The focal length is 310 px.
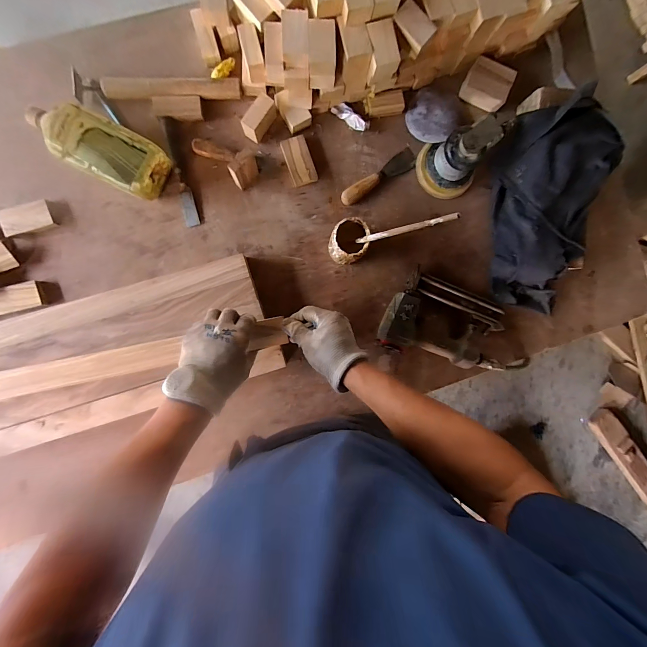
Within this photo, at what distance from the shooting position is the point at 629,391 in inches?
56.04

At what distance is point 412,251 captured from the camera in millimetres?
600

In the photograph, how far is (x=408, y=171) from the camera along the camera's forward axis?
59.7cm

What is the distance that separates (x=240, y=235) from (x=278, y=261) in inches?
3.31

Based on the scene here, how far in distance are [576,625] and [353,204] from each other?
582 millimetres

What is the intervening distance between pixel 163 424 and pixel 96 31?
0.662 m

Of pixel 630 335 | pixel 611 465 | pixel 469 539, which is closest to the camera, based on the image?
pixel 469 539

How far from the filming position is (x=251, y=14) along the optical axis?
1.594ft

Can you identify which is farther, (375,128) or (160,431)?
(375,128)

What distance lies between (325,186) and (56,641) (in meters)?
0.647

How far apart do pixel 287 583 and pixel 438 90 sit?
0.757m

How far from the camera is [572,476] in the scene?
146.4cm

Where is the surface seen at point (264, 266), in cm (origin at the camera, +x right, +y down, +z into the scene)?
(-11.3, -10.8, 59.0)

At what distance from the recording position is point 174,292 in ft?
1.760

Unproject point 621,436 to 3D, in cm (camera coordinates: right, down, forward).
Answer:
(141.5, 53.5, 146.3)

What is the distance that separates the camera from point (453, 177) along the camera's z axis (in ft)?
1.894

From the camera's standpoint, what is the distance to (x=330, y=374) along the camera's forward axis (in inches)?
17.13

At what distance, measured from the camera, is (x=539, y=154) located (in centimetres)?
55.0

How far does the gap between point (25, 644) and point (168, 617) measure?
0.137 meters

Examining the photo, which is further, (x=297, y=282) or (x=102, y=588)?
(x=297, y=282)

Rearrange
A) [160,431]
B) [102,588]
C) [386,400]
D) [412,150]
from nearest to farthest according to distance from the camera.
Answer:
[102,588] → [160,431] → [386,400] → [412,150]

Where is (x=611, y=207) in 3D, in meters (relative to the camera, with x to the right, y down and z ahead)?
(0.562, -0.226, 0.602)

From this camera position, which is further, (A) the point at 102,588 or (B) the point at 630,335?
(B) the point at 630,335
